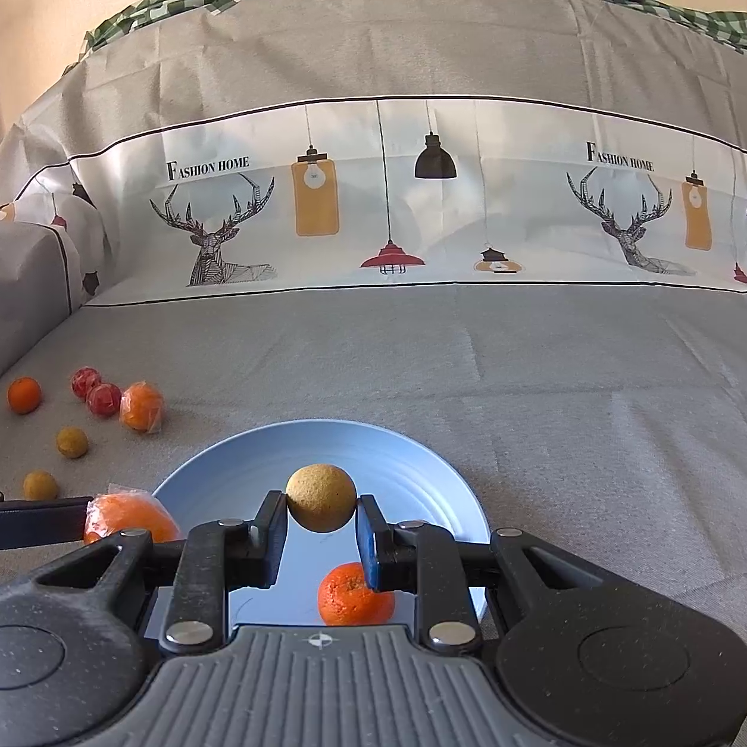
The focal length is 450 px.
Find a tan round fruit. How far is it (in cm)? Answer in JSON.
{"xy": [321, 493], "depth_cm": 14.0}
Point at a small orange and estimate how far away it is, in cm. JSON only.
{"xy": [344, 597], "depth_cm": 19.3}
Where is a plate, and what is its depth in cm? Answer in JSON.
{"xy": [228, 479], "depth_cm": 28.8}
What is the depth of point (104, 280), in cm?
63.4
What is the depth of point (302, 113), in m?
0.53
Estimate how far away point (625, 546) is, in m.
0.21
